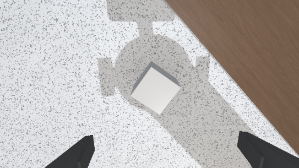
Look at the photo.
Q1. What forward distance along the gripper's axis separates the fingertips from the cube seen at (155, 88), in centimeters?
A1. Around 7.0 centimeters forward.

